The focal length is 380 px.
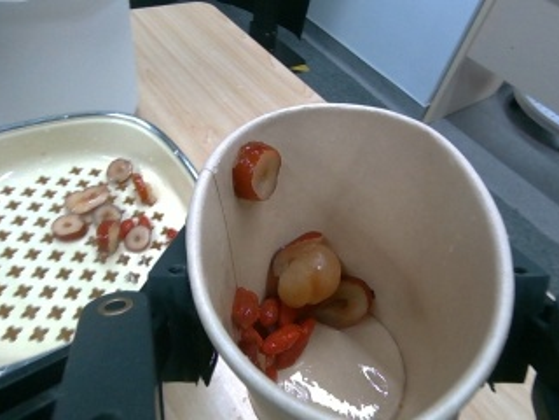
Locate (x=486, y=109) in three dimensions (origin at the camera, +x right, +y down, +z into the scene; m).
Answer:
(0.970, -0.471, 1.723)

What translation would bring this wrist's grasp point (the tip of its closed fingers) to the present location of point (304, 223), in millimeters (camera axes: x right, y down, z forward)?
(-5, -2, 24)

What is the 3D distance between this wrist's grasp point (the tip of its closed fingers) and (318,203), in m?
0.02

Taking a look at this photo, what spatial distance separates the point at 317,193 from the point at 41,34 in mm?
256

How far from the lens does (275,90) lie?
1.696 feet

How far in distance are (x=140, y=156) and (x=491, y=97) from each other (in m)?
1.99

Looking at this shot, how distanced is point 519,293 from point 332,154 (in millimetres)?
61

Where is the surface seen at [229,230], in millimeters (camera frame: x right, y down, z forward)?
(-12, 5, 94)

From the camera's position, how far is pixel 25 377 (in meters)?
0.06

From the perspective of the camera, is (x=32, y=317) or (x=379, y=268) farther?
(x=32, y=317)

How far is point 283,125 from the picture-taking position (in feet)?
0.32

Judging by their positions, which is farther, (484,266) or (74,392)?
(484,266)

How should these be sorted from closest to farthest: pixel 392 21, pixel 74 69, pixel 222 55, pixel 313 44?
pixel 74 69 < pixel 222 55 < pixel 392 21 < pixel 313 44

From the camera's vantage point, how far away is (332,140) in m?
0.11

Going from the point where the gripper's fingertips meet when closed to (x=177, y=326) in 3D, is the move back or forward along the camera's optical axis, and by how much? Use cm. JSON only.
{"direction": "back", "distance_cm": 3.5}

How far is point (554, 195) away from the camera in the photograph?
1.40 meters

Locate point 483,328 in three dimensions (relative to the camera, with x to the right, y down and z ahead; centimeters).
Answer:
(3.8, 2.2, 6.8)

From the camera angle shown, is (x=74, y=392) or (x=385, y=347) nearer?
(x=74, y=392)

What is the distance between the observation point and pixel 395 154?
102mm

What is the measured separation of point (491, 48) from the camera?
4.122 feet

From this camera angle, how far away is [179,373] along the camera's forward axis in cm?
8.0

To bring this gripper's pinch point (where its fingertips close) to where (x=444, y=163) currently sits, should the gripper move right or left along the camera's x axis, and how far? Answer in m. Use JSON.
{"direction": "right", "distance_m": 0.025}

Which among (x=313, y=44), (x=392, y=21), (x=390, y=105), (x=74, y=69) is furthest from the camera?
(x=313, y=44)

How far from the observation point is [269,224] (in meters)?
0.12

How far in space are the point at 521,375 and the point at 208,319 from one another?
65mm

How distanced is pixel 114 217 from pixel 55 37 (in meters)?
0.16

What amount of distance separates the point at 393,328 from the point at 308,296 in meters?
0.04
